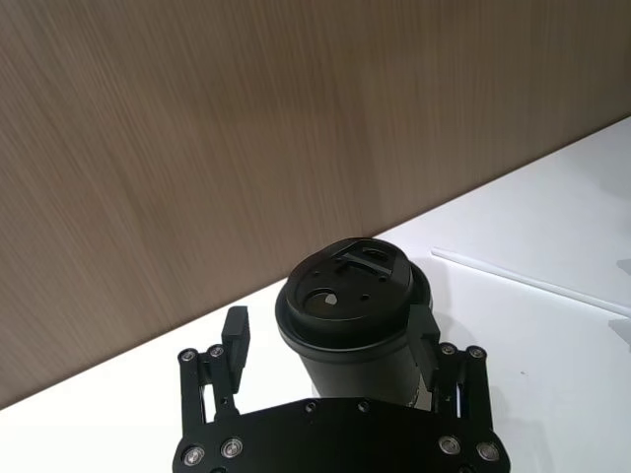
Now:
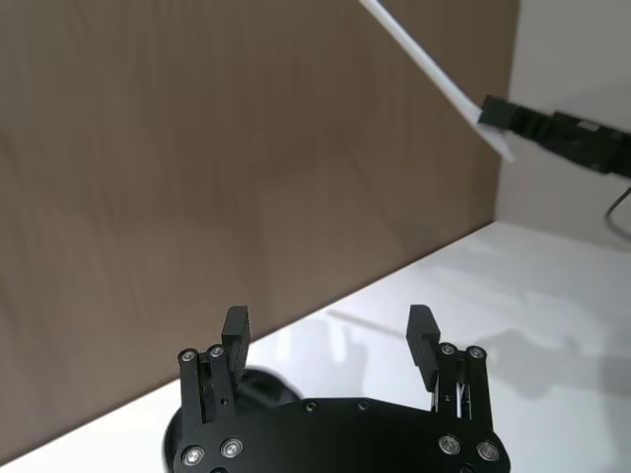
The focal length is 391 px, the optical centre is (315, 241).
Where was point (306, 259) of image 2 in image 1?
[410, 154]
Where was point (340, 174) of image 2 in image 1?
[448, 51]
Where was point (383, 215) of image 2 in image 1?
[500, 101]
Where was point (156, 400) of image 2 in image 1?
[267, 295]
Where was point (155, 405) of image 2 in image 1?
[266, 299]
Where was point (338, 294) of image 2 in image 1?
[448, 195]
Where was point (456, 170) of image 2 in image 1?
[599, 39]
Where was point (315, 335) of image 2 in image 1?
[423, 235]
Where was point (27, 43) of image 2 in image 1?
out of view
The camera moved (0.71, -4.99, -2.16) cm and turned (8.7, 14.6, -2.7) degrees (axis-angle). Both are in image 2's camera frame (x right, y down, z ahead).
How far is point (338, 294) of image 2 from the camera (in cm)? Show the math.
Same point in image 1: (448, 195)
Lens distortion: small
Corrected for the turn = (448, 195) rotated by (-8.7, -14.6, 2.7) degrees = (344, 259)
Shift in y = 259 - 294 = -35 px
Pixels from centre = 259 - 241 = 18 px
Depth = (focal length · move down - pixels from centre · move ahead) / shift = (391 · (-4.99) - 18 · (-2.16)) / (-35) = (-1951.09 - (-38.88)) / (-35) = -1912.21 / (-35) = 54.6 cm
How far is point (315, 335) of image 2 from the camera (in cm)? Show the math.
Same point in image 1: (423, 235)
Lens distortion: small
Corrected for the turn = (423, 235) rotated by (-8.7, -14.6, 2.7) degrees = (320, 297)
Shift in y = 297 - 335 = -38 px
Pixels from centre = 297 - 241 = 56 px
Depth = (focal length · move down - pixels from centre · move ahead) / shift = (391 · (-4.99) - 56 · (-2.16)) / (-38) = (-1951.09 - (-120.96)) / (-38) = -1830.13 / (-38) = 48.2 cm
